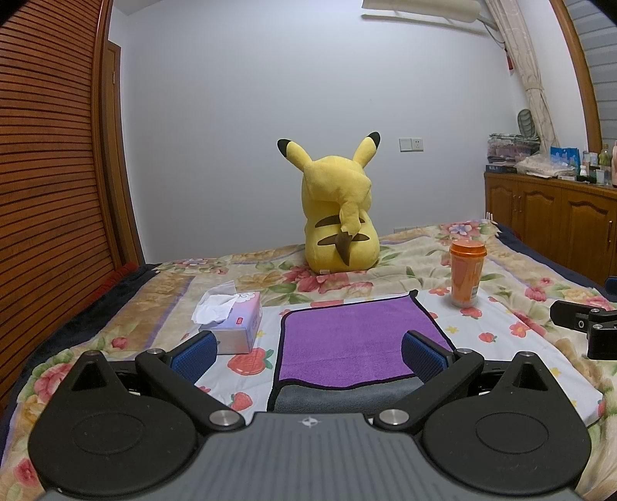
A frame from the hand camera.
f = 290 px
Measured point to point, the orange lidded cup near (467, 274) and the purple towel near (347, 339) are 0.275 metres apart.
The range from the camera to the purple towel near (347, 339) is 0.489 metres.
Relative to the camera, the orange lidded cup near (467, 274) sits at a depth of 0.516 metres.
